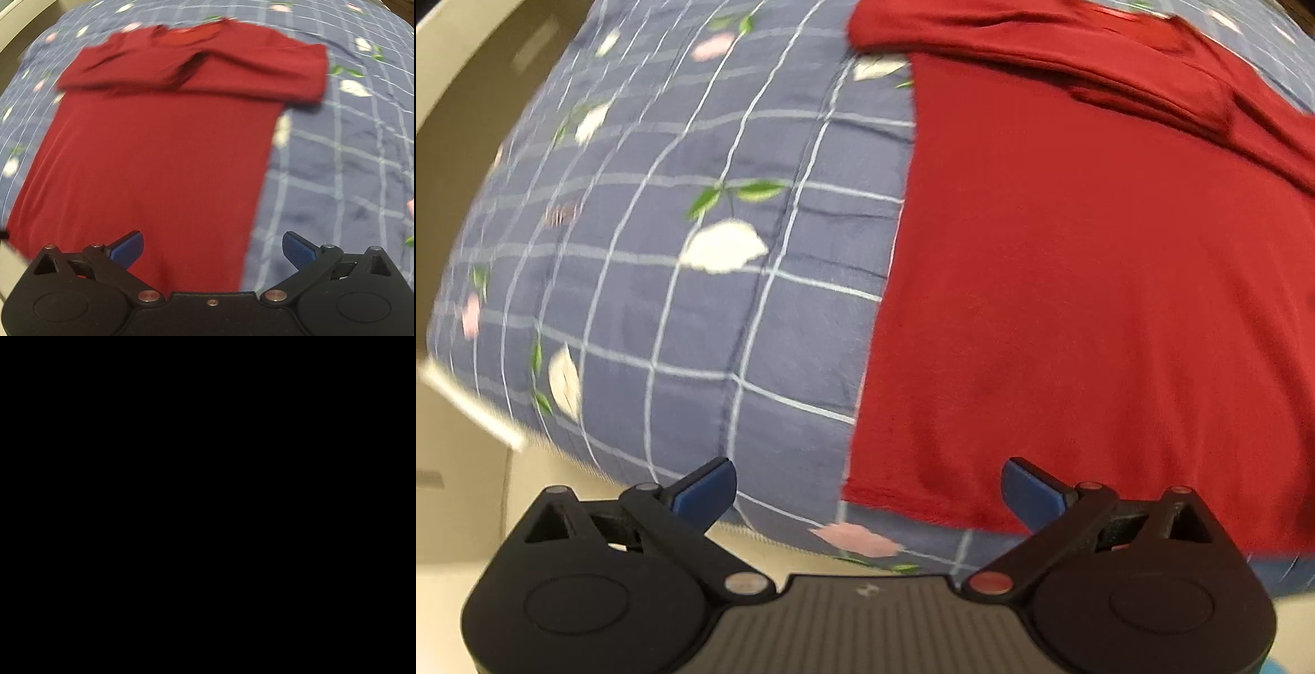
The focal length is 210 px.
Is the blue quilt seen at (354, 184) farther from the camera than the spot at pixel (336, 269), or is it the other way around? The blue quilt seen at (354, 184)
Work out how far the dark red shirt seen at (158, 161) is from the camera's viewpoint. About 25.6 cm
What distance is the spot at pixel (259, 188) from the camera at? About 22.6 cm
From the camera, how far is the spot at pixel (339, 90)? About 26.8 cm
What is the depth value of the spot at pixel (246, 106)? About 27.2 cm
